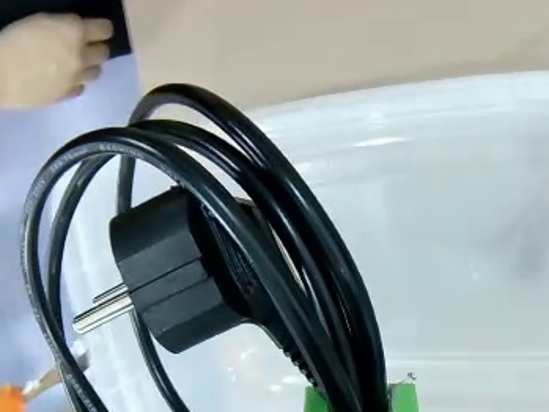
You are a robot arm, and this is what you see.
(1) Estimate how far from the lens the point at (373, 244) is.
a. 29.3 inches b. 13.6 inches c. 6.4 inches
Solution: b. 13.6 inches
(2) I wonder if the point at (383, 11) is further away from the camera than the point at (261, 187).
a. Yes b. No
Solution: a. Yes
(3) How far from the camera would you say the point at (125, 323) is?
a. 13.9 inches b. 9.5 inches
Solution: a. 13.9 inches
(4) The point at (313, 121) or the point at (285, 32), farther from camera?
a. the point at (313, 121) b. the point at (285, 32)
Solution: b. the point at (285, 32)
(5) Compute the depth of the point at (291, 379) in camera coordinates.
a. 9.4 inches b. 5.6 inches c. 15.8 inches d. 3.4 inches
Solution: c. 15.8 inches
